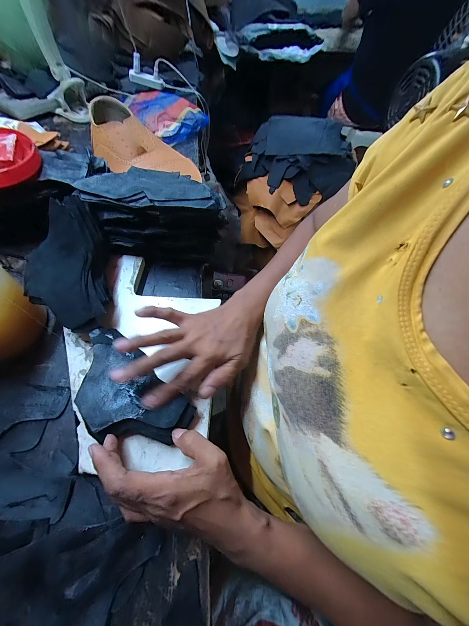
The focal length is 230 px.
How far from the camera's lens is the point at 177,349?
24.5 centimetres

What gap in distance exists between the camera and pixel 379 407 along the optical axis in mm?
147

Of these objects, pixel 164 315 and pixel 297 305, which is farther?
pixel 164 315

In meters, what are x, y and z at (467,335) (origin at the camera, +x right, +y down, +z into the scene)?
(0.124, 0.012, 0.121)

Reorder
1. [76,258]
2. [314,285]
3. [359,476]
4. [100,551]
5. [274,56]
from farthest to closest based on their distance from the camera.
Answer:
[274,56] > [76,258] > [100,551] > [314,285] > [359,476]

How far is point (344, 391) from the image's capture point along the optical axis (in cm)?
16.2

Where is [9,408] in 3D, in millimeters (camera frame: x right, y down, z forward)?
(-274, 116, 277)

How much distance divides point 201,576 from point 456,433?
25.8cm

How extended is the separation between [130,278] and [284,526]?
362 mm

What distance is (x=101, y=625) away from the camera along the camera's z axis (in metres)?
0.195

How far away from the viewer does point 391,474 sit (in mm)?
133

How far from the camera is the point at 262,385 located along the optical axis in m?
0.279

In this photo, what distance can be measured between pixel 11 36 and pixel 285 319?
3.507 feet

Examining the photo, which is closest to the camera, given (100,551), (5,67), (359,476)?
(359,476)

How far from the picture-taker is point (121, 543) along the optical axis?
0.731ft

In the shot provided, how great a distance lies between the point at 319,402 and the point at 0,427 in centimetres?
35.7

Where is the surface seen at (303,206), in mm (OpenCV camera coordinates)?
(270, -414, 884)

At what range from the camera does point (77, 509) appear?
0.767 ft

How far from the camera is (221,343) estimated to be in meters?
0.258

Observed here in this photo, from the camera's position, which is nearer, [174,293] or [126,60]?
[174,293]

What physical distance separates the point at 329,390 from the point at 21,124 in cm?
84.4

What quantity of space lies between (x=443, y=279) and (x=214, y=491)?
0.776 ft

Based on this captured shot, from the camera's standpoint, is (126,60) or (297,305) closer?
(297,305)
